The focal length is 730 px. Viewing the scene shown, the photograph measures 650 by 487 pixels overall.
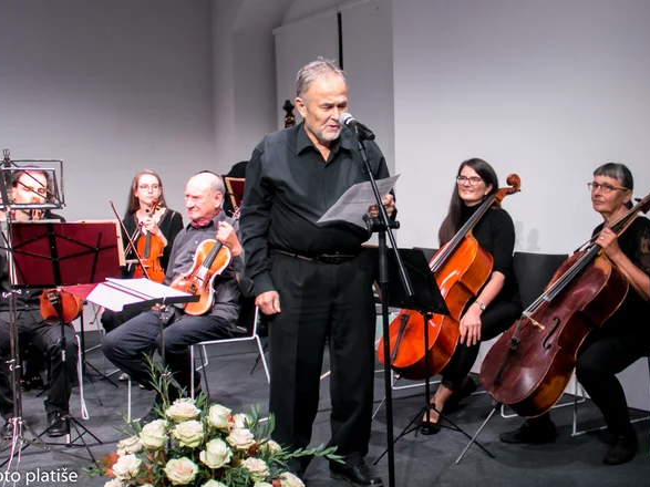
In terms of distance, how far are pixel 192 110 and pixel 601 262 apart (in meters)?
5.51

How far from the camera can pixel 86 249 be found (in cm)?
326

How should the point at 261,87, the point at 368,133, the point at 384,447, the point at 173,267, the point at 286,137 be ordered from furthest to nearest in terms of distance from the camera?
1. the point at 261,87
2. the point at 173,267
3. the point at 384,447
4. the point at 286,137
5. the point at 368,133

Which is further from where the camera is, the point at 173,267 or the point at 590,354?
the point at 173,267

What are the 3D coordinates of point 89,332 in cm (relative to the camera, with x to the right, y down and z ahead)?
(-224, 85, 696)

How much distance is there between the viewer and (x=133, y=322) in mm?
3770

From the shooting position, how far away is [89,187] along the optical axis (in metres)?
7.06

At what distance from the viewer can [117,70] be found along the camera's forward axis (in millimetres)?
7257

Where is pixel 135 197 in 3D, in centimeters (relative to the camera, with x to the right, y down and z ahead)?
(-129, -31, 497)

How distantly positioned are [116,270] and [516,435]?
201 cm

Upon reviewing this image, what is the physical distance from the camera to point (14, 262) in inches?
124

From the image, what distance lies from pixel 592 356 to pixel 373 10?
3.78 m

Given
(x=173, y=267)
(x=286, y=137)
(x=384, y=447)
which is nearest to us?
(x=286, y=137)

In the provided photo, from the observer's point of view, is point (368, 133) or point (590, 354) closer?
point (368, 133)

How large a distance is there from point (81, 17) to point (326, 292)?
5449mm

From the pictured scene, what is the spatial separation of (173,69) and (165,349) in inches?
184

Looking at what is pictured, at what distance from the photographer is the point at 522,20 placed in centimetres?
447

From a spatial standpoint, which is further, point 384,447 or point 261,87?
point 261,87

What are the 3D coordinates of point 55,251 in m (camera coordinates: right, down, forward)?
(-1.18, 0.04, 3.20)

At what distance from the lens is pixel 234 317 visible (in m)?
3.83

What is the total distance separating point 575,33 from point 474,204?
4.09 feet

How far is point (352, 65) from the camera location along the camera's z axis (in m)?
6.31

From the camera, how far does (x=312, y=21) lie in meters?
6.75
